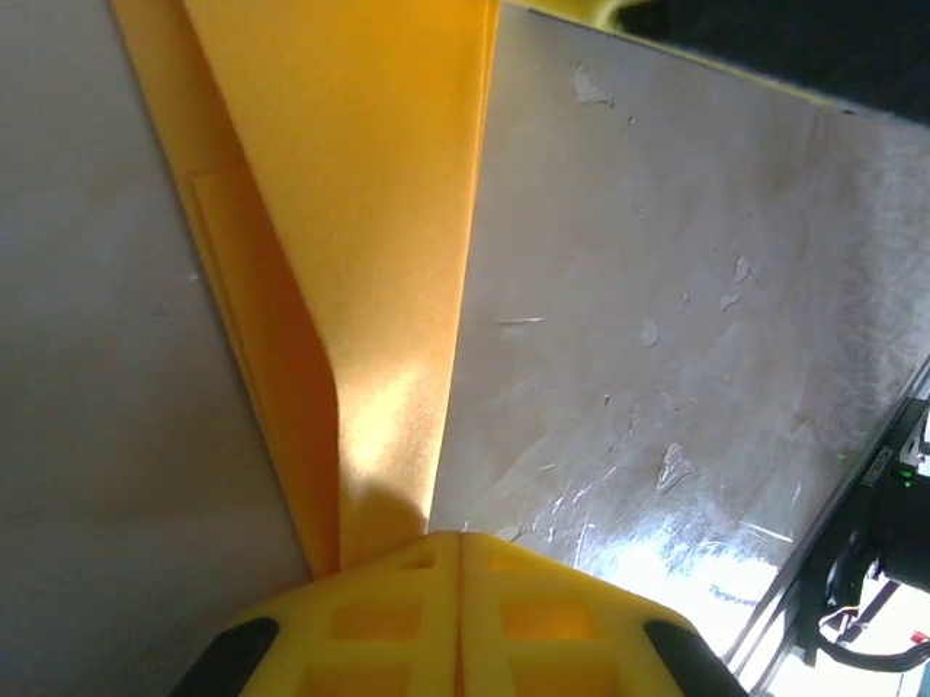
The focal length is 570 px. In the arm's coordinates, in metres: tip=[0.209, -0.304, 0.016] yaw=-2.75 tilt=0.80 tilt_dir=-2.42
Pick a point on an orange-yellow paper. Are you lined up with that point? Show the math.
Orange-yellow paper: at (317, 122)
Spot straight below the gripper: (447, 553)
Error right in the image: about -0.024 m
Error up in the image: about 0.066 m
Image right, in the arm's axes = (cos(yaw), sin(yaw)) = (cos(-2.75), sin(-2.75)) = (-0.924, -0.382)
Image up, in the arm's axes = (-sin(yaw), cos(yaw)) = (0.382, -0.924)
Move = error right * image right + error up * image up = -0.024 * (-0.924, -0.382) + 0.066 * (0.382, -0.924) = (0.047, -0.052) m
Target = tip + move = (0.209, -0.304) + (0.047, -0.052) = (0.256, -0.356) m
Length of the move = sqrt(0.047^2 + (-0.052)^2) = 0.070 m
Lined up (within 0.02 m)? 0.070 >= 0.02, so no
